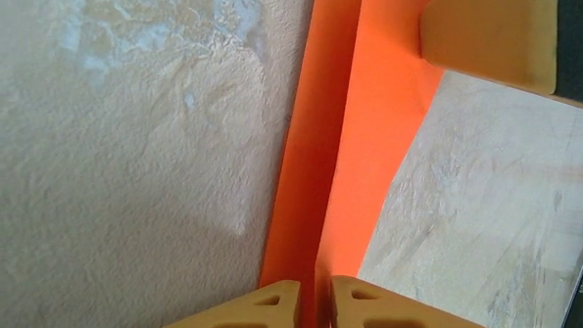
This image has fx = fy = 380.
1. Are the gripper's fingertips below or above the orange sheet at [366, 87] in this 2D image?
The gripper's fingertips appear below the orange sheet at [366, 87] in the 2D image.
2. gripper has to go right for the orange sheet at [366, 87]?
Yes.
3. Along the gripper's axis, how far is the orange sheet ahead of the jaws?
Looks like 3.7cm.
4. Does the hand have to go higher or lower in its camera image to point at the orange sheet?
Up, in the camera frame.
